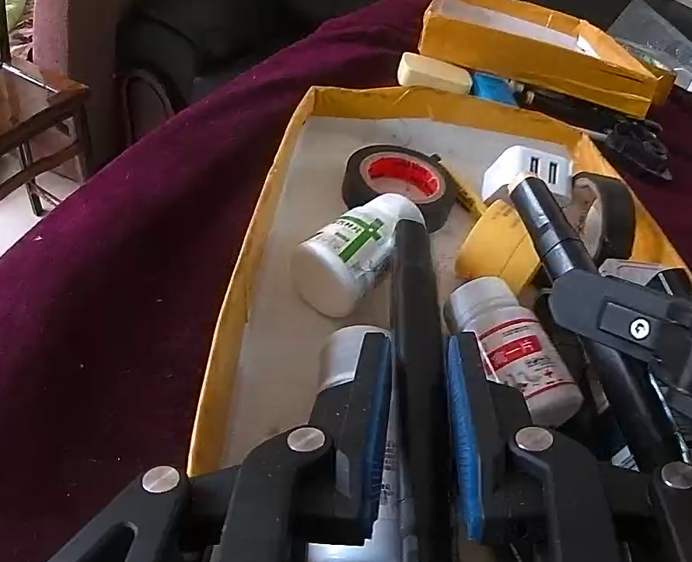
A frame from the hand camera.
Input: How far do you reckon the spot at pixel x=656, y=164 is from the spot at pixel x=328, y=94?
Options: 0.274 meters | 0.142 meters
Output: 0.274 meters
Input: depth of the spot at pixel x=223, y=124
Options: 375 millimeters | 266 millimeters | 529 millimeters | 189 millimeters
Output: 266 millimeters
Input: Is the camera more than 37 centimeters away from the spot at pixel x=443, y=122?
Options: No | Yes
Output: No
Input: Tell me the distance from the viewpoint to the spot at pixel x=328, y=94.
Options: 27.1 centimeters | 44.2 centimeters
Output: 27.1 centimeters
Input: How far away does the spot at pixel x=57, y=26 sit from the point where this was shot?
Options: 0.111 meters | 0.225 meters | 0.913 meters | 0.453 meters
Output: 0.913 meters
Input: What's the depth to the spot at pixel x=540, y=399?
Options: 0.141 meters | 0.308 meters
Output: 0.141 meters
